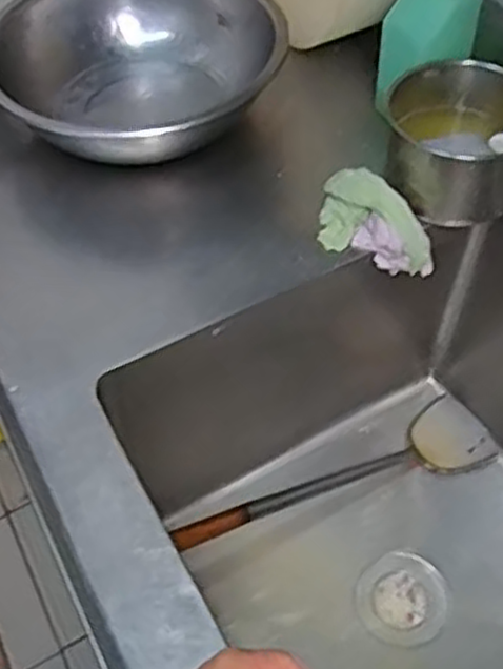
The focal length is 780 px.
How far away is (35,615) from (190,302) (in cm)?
90.0

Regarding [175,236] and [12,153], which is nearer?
[175,236]

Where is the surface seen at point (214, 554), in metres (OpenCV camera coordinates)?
(-0.050, 0.290, 1.039)

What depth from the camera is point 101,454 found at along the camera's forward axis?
0.736 meters

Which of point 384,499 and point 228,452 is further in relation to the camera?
point 228,452

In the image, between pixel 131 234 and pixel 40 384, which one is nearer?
pixel 40 384

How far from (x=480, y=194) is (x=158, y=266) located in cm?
37.7

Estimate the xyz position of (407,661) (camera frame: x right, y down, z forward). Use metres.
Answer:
(0.188, 0.393, 0.954)

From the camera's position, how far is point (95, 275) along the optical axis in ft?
2.996

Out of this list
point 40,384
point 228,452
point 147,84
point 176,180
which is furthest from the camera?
point 228,452

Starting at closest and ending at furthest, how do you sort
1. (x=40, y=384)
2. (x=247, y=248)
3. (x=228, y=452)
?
(x=40, y=384) < (x=247, y=248) < (x=228, y=452)

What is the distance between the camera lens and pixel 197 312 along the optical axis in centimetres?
83.6

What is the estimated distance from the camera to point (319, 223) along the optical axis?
909mm

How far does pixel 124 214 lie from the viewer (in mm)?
968

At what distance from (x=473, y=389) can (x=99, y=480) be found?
0.655m

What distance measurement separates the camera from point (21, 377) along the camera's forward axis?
787mm

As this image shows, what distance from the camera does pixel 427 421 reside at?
1.150 meters

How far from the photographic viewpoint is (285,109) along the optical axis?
3.453 ft

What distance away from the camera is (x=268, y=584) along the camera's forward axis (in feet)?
3.320

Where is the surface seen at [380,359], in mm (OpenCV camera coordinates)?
(203, 38, 1233)

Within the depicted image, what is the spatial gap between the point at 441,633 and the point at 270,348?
1.596 feet

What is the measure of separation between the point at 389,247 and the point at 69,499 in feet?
1.412

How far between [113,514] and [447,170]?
0.519 meters
